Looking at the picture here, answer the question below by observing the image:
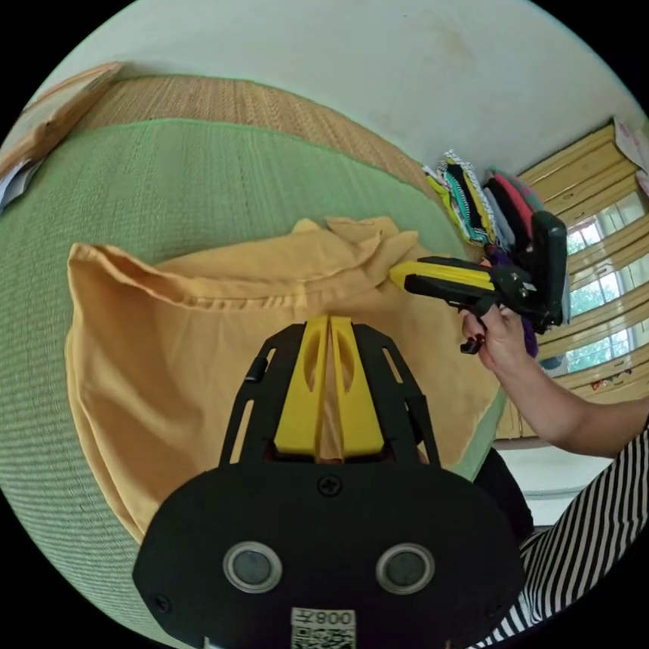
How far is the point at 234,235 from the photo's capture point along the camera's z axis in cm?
20.3

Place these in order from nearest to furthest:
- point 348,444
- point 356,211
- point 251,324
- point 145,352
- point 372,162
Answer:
point 348,444 < point 145,352 < point 251,324 < point 356,211 < point 372,162

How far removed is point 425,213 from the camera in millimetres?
524

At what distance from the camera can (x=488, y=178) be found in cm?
83.8

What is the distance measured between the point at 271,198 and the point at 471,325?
0.926 ft

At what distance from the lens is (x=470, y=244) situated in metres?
0.738

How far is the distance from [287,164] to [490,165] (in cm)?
138.9

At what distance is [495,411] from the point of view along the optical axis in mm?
387

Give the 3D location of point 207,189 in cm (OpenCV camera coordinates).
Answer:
(-13.6, -15.7, 19.5)

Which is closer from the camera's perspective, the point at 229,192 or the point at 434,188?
the point at 229,192

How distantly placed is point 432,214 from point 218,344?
0.679 metres

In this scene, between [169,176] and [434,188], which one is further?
[434,188]

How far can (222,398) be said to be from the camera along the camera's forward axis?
0.157 meters

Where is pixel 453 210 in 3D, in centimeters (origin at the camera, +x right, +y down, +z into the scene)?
(52.4, -46.7, 69.1)

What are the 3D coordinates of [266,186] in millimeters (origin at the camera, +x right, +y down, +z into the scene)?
(-79, -184, 241)

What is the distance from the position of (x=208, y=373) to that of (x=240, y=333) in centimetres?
4.4

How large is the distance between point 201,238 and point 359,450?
222mm

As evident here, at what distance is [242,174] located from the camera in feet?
0.737

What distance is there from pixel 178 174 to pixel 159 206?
0.055 m

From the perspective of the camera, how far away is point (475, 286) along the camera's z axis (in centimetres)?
16.6

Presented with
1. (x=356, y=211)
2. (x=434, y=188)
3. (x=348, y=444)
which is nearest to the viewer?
(x=348, y=444)

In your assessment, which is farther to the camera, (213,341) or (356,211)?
(356,211)

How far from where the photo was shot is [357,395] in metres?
0.078
